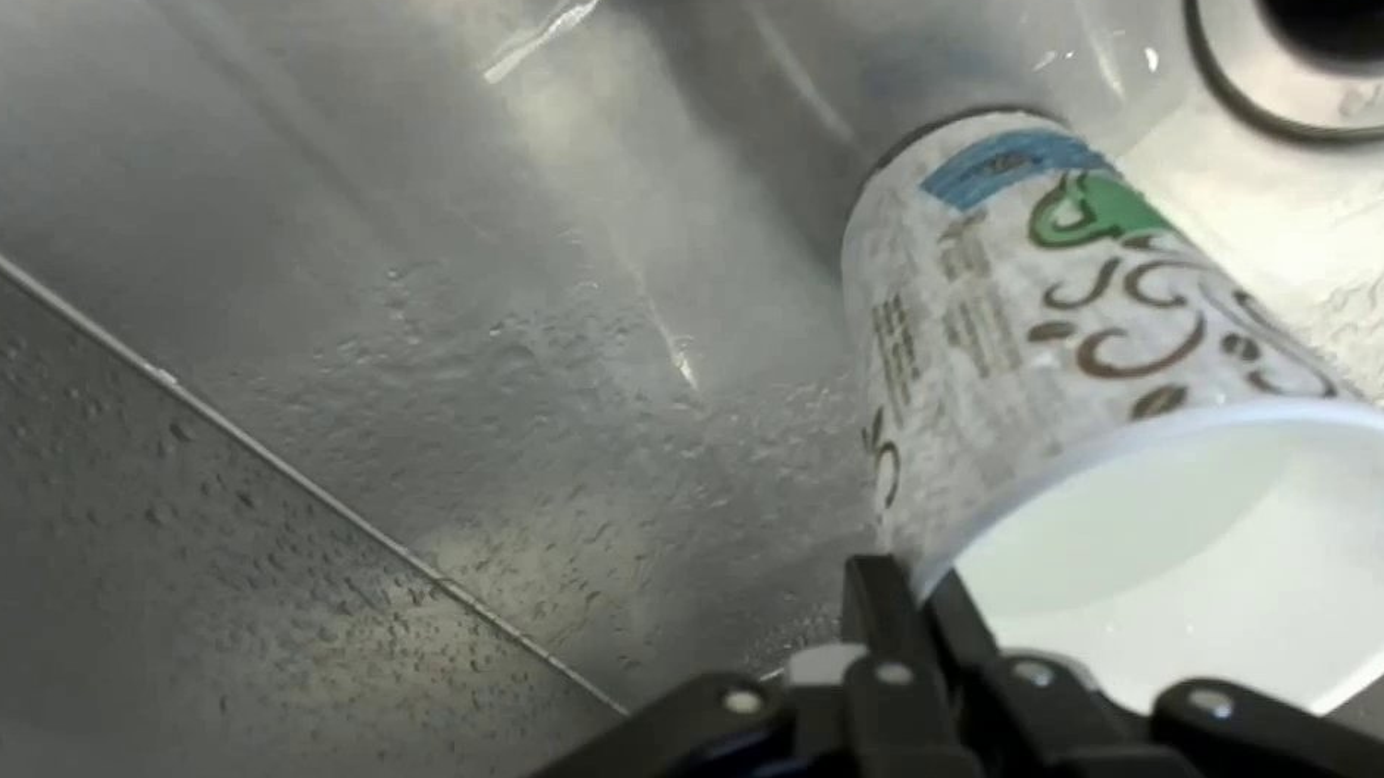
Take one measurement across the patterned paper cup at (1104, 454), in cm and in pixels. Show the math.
Real span ≈ 12.9 cm
Opposite edges: (846, 240), (1375, 678)
Span in the image = sqrt((1375 - 846)^2 + (678 - 240)^2) = 687 px
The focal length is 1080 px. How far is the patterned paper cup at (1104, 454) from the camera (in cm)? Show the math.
Distance = focal length * real span / span in the image = 1080 * 12.9 / 687 = 20.3 cm
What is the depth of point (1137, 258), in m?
0.176
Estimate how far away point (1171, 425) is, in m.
0.144
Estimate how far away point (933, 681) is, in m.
0.126
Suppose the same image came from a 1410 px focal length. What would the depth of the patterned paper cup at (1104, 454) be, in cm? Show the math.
Distance = focal length * real span / span in the image = 1410 * 12.9 / 687 = 26.5 cm
